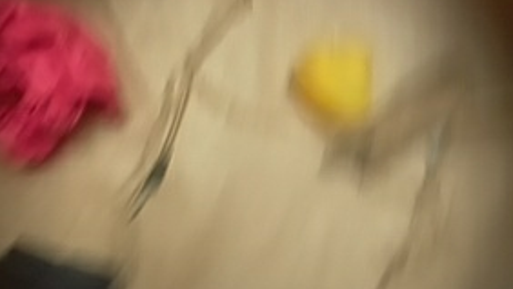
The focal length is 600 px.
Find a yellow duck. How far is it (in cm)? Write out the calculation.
Position in the image: (331, 82)
Opposite edges: (331, 42), (331, 129)
Span in pixels = 129 − 42 = 87 px
Physical span ≈ 3.7 cm
Distance from the camera = focal length × physical span ÷ span in pixels = 600 × 3.7 ÷ 87 = 25.5 cm
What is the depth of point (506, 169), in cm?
25.6
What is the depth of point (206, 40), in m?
0.25
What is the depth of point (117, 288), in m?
0.24
